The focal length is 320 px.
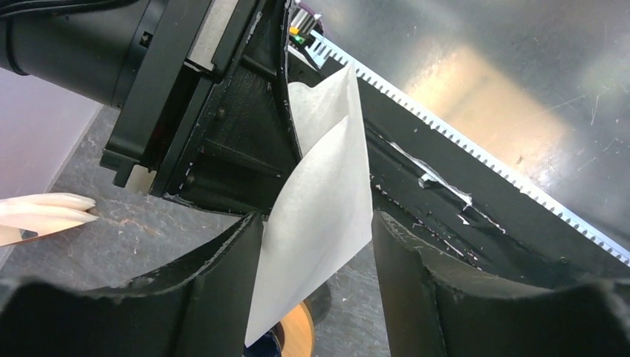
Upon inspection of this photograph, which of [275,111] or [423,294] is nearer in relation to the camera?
[423,294]

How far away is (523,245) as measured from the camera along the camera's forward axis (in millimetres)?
407

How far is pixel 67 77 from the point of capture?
0.106 m

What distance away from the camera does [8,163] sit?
0.594 m

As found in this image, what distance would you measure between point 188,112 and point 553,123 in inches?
17.79

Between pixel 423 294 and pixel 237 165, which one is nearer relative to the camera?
pixel 423 294

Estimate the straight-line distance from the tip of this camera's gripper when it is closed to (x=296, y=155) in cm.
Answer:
3.1

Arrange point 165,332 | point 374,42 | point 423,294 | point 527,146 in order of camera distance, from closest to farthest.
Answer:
1. point 165,332
2. point 423,294
3. point 527,146
4. point 374,42

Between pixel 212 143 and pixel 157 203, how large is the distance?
1.630ft

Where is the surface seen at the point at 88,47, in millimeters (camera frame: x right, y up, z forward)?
(-72, 41, 98)

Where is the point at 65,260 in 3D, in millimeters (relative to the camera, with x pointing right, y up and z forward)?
(-492, -157, 612)

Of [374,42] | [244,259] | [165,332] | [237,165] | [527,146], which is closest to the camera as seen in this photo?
[165,332]

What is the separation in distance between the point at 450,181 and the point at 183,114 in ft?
1.277

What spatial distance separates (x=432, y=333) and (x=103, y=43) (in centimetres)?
12.3

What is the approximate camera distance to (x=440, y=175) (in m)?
0.435

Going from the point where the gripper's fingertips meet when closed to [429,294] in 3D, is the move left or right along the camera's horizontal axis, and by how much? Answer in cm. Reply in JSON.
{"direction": "right", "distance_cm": 2.7}

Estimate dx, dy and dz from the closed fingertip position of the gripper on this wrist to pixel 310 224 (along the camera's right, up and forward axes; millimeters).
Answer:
(-3, -3, 2)

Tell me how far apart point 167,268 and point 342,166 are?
0.293ft

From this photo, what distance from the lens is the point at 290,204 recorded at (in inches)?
5.76

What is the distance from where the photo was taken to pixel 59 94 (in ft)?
1.891

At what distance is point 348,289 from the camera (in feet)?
1.533

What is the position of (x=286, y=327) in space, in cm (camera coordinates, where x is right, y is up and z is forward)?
(-3.6, -15.8, 34.0)

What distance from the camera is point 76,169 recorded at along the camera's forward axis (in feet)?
2.009

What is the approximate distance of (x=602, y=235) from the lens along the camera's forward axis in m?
0.385

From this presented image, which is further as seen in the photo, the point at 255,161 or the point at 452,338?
the point at 255,161

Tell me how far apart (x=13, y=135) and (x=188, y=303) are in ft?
2.397

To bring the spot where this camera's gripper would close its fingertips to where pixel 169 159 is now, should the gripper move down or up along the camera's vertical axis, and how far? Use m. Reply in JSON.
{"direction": "up", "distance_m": 0.026}
